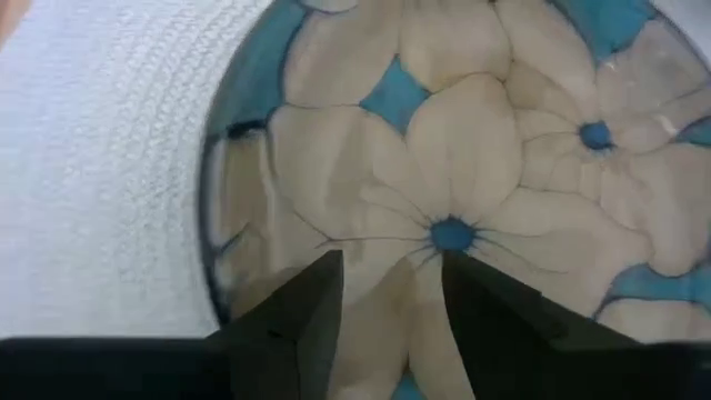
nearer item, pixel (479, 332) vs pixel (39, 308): pixel (479, 332)
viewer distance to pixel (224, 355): 3.4 cm
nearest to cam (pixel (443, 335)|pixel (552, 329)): pixel (552, 329)
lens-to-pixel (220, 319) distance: 11.3 cm
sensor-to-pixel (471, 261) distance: 9.5 cm
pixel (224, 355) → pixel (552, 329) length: 5.3 cm
